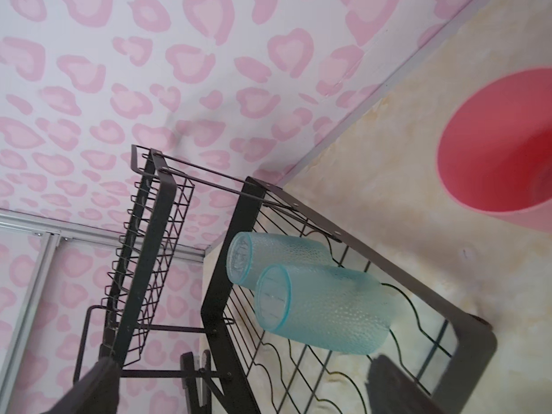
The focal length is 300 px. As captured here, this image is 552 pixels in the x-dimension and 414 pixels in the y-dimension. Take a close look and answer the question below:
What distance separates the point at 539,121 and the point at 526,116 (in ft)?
0.036

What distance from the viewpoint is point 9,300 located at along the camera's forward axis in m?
0.605

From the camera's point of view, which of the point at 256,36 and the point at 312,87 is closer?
the point at 256,36

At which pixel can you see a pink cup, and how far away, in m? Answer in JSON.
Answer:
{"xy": [537, 167], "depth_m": 0.250}

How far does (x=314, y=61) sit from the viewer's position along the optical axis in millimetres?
407

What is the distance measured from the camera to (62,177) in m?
0.569

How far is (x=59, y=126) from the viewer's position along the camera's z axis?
46.3 cm

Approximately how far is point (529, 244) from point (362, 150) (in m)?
0.208

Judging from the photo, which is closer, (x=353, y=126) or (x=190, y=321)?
(x=353, y=126)

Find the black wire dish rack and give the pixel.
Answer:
(220,289)

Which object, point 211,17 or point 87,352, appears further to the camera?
point 87,352

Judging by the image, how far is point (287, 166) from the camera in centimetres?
58.6

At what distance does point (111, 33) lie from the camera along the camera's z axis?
35.1 cm

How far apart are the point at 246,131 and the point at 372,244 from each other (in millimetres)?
262

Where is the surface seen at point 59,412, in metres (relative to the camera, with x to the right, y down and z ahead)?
(-0.053, 0.047, 0.067)

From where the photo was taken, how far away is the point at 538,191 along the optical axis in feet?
0.839

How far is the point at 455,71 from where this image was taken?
1.107 ft

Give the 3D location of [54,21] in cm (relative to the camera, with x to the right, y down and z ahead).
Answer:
(-26.9, -21.2, 33.2)

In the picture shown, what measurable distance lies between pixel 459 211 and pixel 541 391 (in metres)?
0.136
